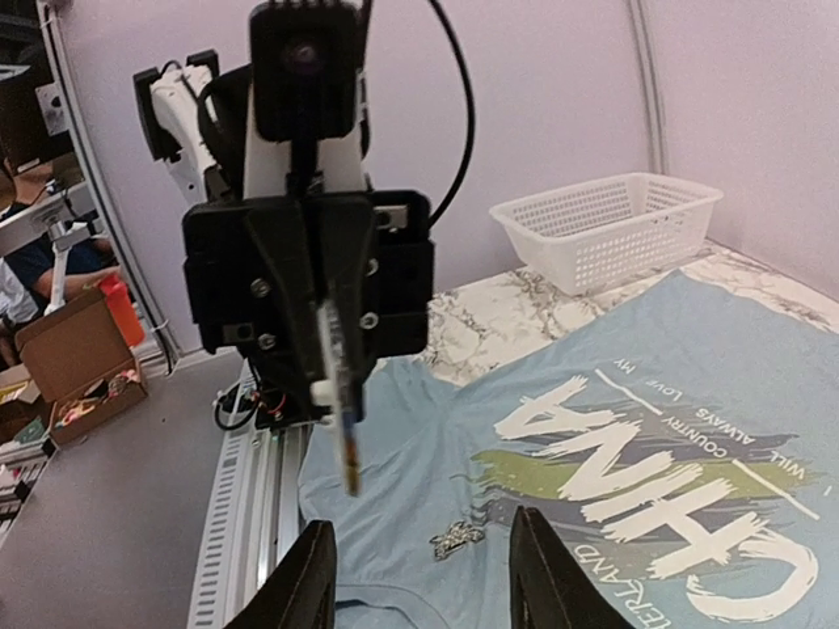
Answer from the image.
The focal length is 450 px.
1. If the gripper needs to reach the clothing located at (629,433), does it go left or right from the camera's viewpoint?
Right
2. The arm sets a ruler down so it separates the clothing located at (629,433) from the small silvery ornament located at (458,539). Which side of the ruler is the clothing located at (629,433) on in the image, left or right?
Right
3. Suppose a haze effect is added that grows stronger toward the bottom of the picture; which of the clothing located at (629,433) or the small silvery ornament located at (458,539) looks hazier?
The small silvery ornament
